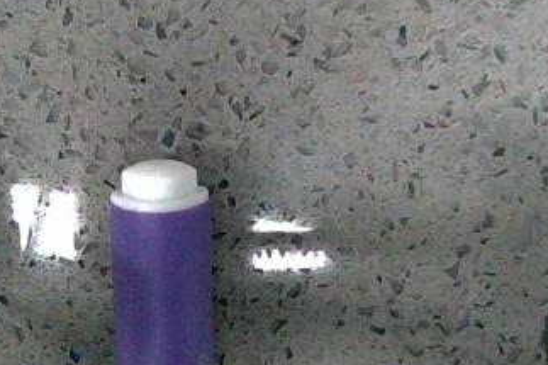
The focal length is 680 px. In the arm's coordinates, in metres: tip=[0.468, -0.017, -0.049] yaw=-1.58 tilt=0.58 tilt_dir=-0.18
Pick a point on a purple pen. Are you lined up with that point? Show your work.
Purple pen: at (162, 214)
Spot straight below the gripper: (248, 276)
Error right in the picture ≈ -0.016 m
Error up in the picture ≈ 0.011 m
Picture right, in the arm's axes = (cos(yaw), sin(yaw)) = (cos(-1.58), sin(-1.58)) = (-0.009, -1.000)
Picture up, in the arm's axes = (-sin(yaw), cos(yaw)) = (1.000, -0.009)
Move = error right × picture right + error up × picture up = -0.016 × (-0.009, -1.000) + 0.011 × (1.000, -0.009) = (0.011, 0.016) m
New position = tip + move = (0.468, -0.017) + (0.011, 0.016) = (0.479, -0.001) m
Distance to move = √(0.011² + 0.016²) = 0.019 m
Lined up (within 0.02 m)? 0.019 < 0.02, so yes
